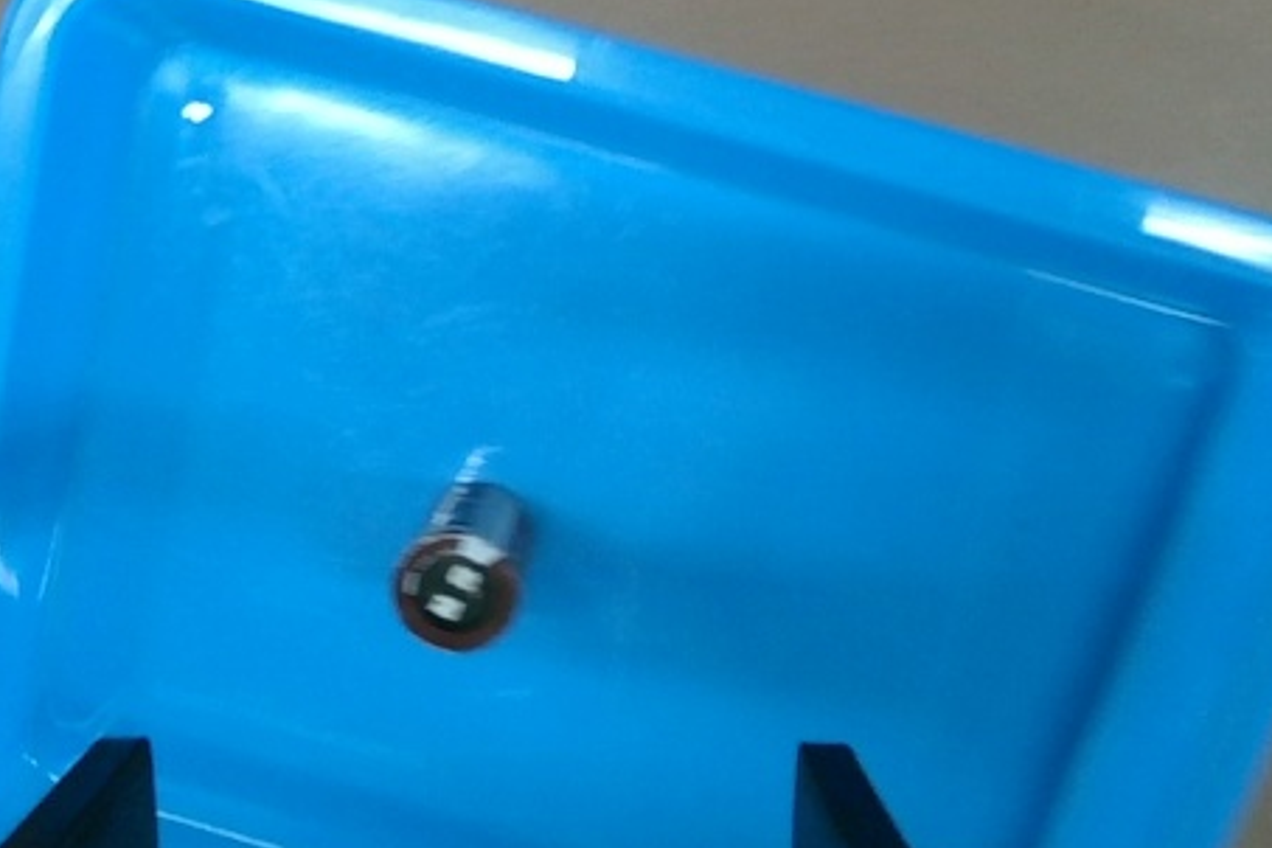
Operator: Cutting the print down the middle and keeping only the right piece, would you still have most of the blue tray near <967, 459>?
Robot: yes
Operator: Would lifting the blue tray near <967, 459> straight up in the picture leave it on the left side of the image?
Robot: no
